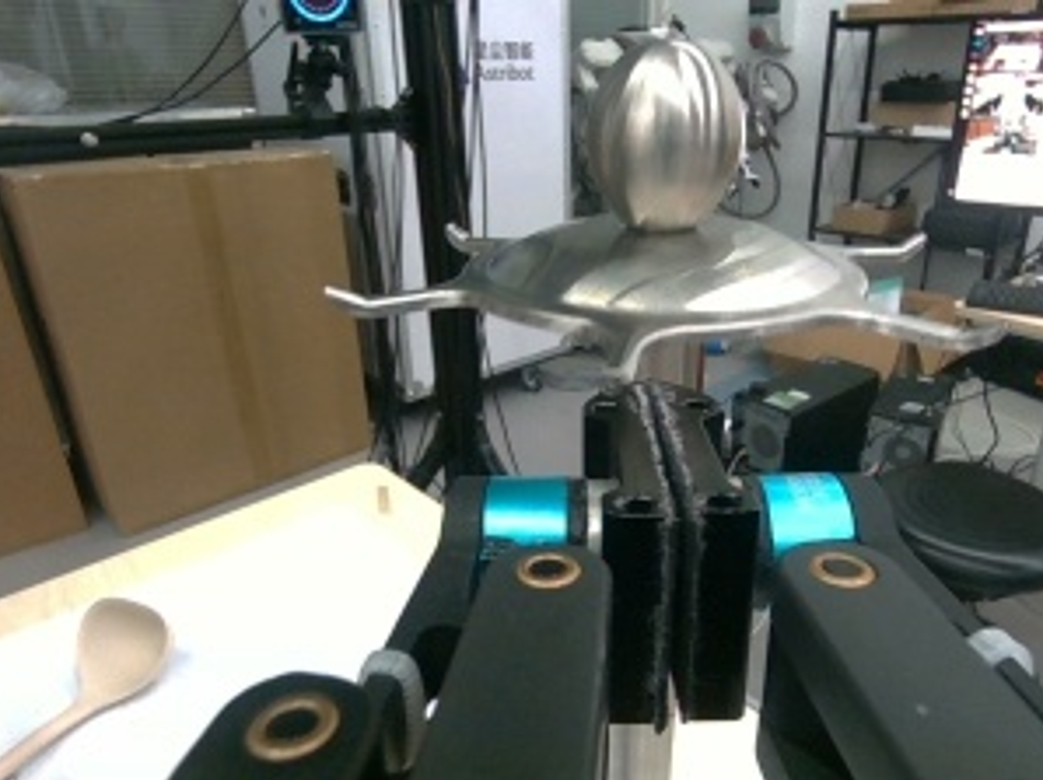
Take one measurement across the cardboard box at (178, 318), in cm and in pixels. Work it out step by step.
Real size ≈ 75.5 cm
Edges: (54, 356), (345, 268)
Size in the image = √((345 - 54)² + (356 - 268)²) = 304 px
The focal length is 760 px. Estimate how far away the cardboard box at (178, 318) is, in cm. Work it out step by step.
Depth = focal length × real size / size in the image = 760 × 75.5 / 304 = 188.8 cm
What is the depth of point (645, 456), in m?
0.094
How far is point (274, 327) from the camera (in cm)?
208.3
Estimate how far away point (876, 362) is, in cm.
262.1
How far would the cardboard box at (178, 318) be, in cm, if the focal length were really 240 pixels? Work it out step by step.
Depth = focal length × real size / size in the image = 240 × 75.5 / 304 = 59.6 cm
